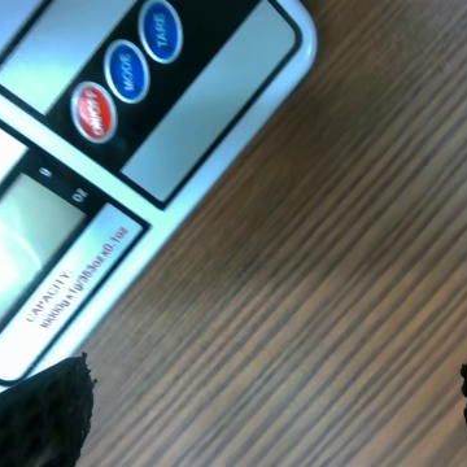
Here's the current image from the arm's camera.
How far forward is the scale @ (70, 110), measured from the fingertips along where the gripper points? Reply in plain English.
That'd be 4.5 cm.
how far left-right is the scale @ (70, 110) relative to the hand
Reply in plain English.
That's 5.8 cm left.
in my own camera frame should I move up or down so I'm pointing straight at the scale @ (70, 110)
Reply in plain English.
Up, toward the scale @ (70, 110).
